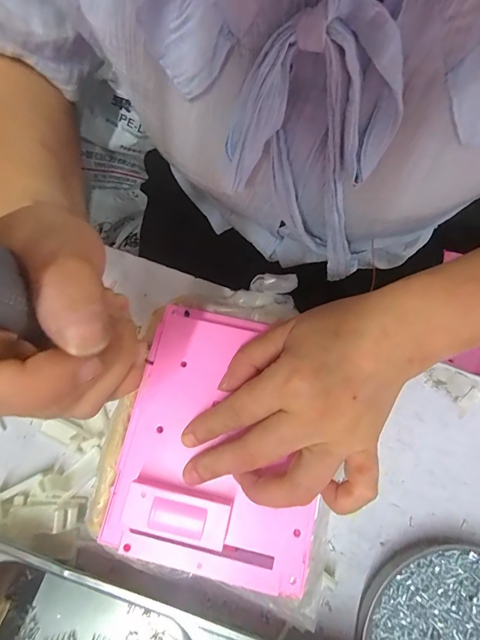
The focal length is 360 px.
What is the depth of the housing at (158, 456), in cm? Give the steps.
Edge pixels: (245, 319), (192, 574)
Physical size ≈ 17.0 cm
Size in the image = √((245 - 192)² + (574 - 319)²) = 260 px
Depth = focal length · physical size / size in the image = 360 · 17.0 / 260 = 23.5 cm
